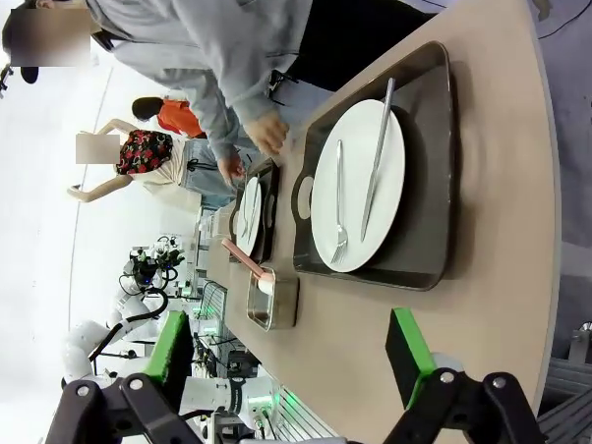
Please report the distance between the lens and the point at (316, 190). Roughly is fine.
Around 63 centimeters
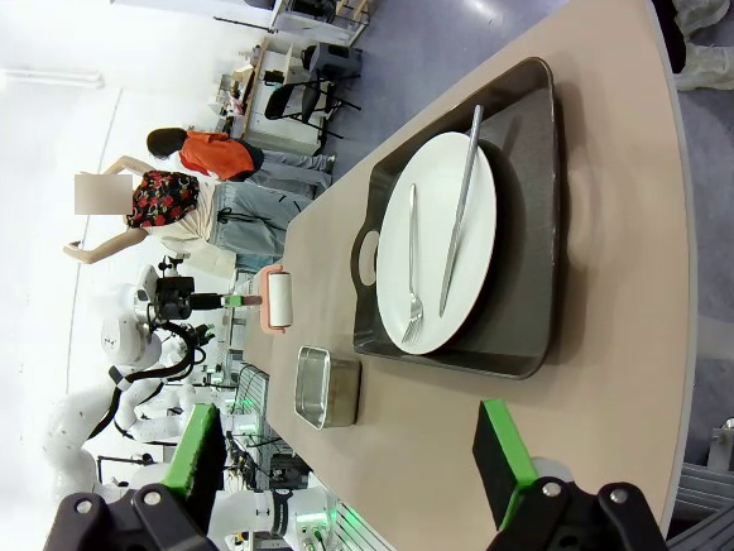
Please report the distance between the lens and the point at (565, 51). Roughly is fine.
Around 37 centimeters
